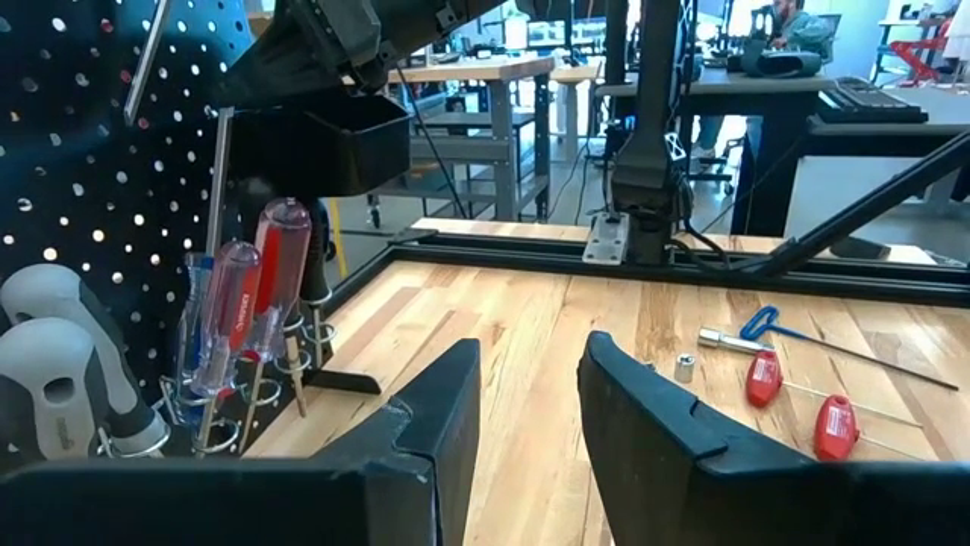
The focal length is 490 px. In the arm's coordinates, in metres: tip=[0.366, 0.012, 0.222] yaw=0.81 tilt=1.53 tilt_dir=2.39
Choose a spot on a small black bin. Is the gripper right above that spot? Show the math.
Small black bin: at (352, 140)
Going straight down, the gripper lands: below the image
Error right in the image ≈ -0.091 m
Error up in the image ≈ 0.206 m
Image right, in the arm's axes = (cos(yaw), sin(yaw)) = (cos(0.81), sin(0.81)) = (0.689, 0.724)
Image up, in the arm's axes = (-sin(yaw), cos(yaw)) = (-0.724, 0.689)
Move = error right × image right + error up × image up = -0.091 × (0.689, 0.724) + 0.206 × (-0.724, 0.689) = (-0.212, 0.076) m
Target = tip + move = (0.366, 0.012) + (-0.212, 0.076) = (0.154, 0.088) m
Distance to move = √((-0.212)² + 0.076²) = 0.225 m
Lined up (within 0.02 m)? 0.225 ≥ 0.02, so no
